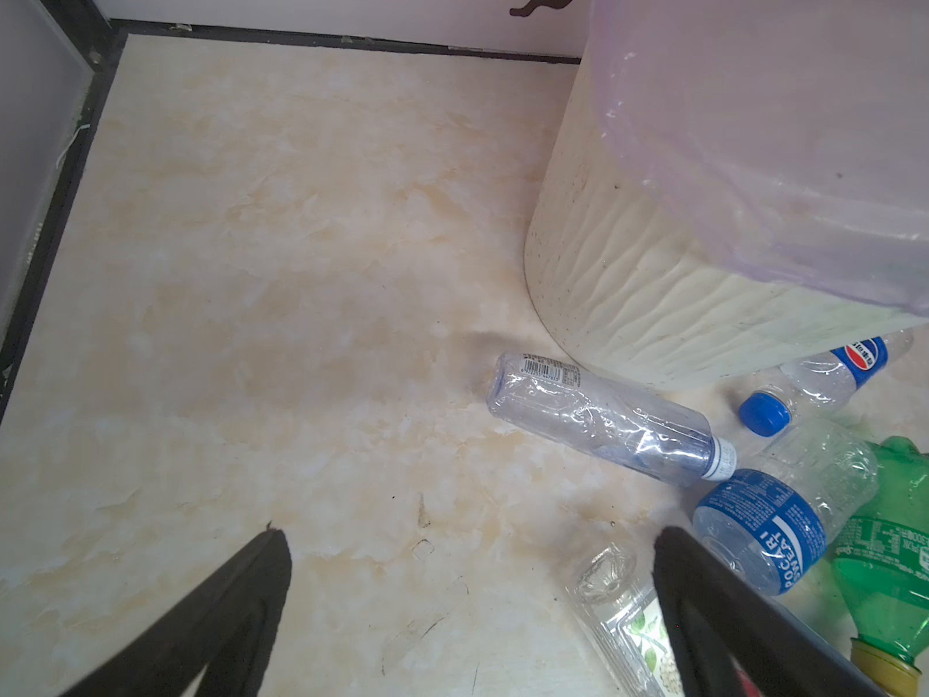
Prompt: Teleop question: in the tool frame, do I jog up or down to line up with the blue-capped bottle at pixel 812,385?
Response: Down.

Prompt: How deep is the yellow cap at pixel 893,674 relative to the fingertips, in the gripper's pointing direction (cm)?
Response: ~6.4 centimeters.

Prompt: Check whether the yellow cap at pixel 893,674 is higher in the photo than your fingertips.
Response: No.

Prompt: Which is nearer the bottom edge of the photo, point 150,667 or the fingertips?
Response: Point 150,667.

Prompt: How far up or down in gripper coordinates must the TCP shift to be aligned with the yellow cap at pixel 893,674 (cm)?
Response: Down 20.1 centimeters.

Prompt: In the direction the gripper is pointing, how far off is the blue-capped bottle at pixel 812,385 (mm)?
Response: ~194 millimeters.

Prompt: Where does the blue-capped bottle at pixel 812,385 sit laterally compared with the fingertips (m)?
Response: Right 0.277 meters.

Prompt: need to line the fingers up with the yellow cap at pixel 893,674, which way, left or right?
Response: Right.

